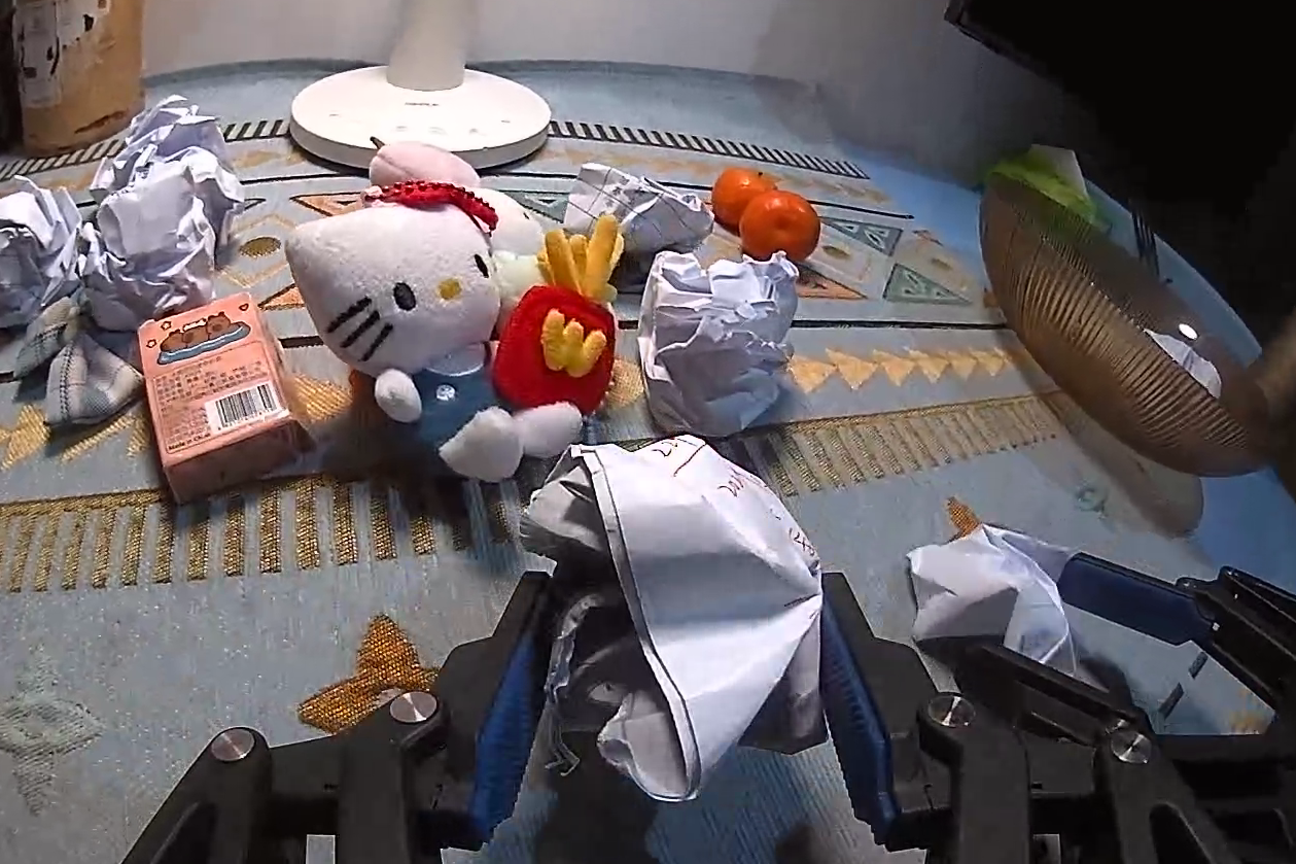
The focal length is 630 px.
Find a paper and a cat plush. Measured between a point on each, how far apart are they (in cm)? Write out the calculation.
Paper: pixel (711, 330), depth: about 18.2 cm
Cat plush: pixel (396, 278), depth: about 14.0 cm
Gap in the image plane: about 7.8 cm
Depth gap = 18.2 - 14.0 = 4.2 cm
Straight-line distance = sqrt(gap in the image plane^2 + depth gap^2) = sqrt(7.8^2 + 4.2^2) = 8.9 cm
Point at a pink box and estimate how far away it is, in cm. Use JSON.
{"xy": [213, 367], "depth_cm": 14.2}
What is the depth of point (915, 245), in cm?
41.3
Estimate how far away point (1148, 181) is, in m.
0.725
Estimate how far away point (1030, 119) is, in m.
0.616
